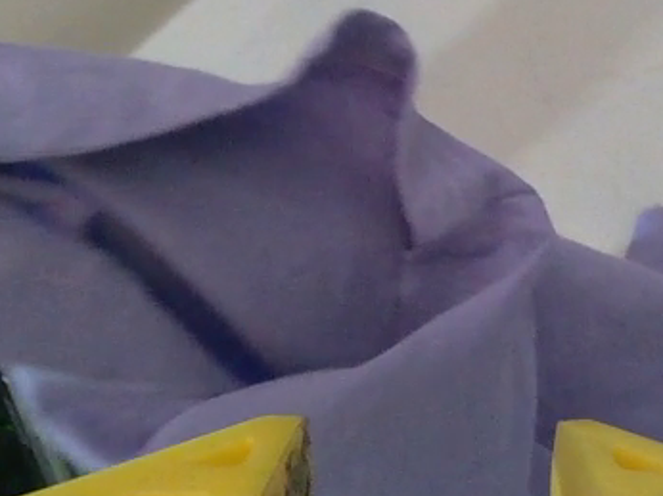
Work out how far the gripper fingertips are from the cloth located at (184, 251). Roughly is fine.
=> 3 in
